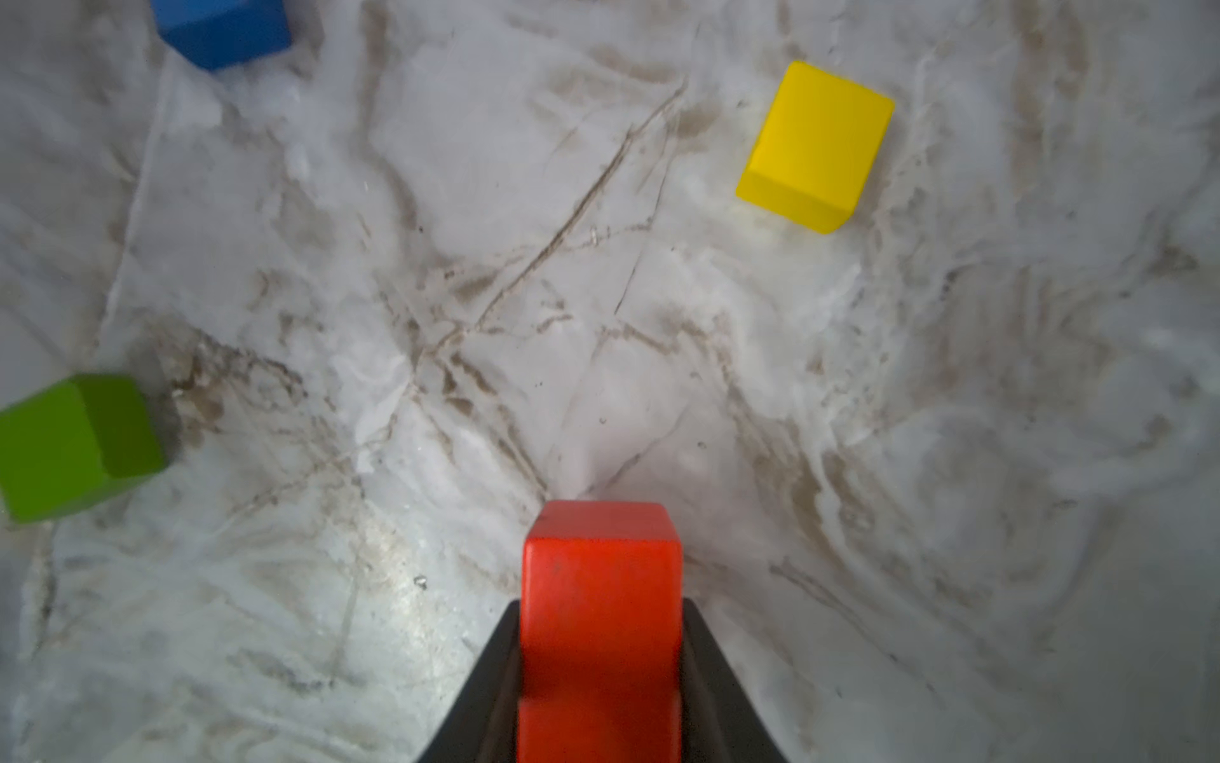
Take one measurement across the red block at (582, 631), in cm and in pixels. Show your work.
Real span ≈ 2.9 cm
Edge pixels: (520, 631), (680, 633)
Apparent span = √((680 - 520)² + (633 - 631)²) = 160 px
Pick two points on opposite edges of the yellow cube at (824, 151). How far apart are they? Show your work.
Real span ≈ 2.9 cm
Edge pixels: (762, 126), (868, 170)
Apparent span = √((868 - 762)² + (170 - 126)²) = 115 px
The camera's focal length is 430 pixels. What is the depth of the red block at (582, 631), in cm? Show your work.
Depth = focal length · real span / apparent span = 430 · 2.9 / 160 = 7.8 cm
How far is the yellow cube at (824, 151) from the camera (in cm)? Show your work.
Depth = focal length · real span / apparent span = 430 · 2.9 / 115 = 10.8 cm
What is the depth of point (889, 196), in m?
0.12
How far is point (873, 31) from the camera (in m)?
0.13
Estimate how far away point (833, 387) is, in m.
0.12
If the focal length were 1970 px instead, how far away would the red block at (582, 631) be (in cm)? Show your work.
Depth = focal length · real span / apparent span = 1970 · 2.9 / 160 = 35.7 cm
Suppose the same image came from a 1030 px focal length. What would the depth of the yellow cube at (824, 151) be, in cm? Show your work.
Depth = focal length · real span / apparent span = 1030 · 2.9 / 115 = 26.0 cm
